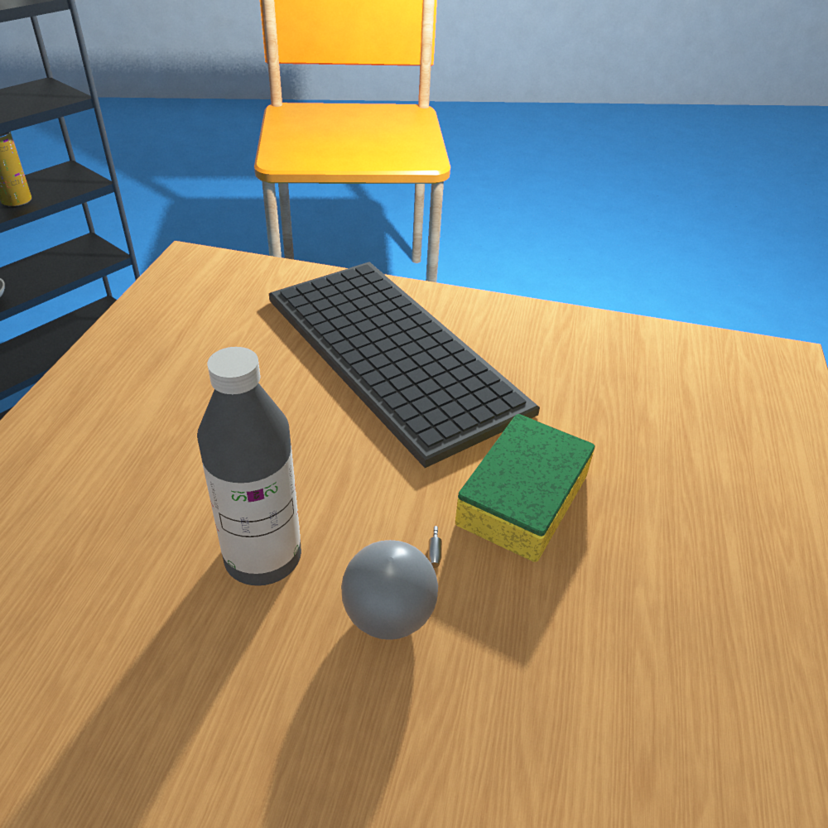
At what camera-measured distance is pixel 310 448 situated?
66.4cm

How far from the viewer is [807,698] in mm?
505

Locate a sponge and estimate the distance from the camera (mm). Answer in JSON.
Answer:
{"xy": [524, 486], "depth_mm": 588}

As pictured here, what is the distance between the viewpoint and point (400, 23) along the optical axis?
5.994ft

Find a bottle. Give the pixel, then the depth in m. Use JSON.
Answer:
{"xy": [249, 472], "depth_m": 0.475}

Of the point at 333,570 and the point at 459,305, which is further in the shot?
the point at 459,305

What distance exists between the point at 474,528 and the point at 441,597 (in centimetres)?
6.5

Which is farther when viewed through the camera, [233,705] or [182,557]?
[182,557]

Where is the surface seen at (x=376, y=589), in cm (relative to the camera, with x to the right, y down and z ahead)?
(-2.4, 11.3, 48.6)

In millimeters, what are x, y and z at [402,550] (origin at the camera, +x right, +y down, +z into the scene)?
(-8, 92, 504)

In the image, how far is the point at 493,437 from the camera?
0.683 meters

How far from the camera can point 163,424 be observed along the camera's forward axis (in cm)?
67.9

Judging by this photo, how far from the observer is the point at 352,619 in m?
0.503

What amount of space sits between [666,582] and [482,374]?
0.258 metres

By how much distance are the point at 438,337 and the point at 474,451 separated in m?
0.151

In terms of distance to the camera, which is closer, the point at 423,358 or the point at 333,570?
the point at 333,570

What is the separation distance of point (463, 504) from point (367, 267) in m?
0.379

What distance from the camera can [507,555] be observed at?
1.919 ft

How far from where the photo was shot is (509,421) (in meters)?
0.682
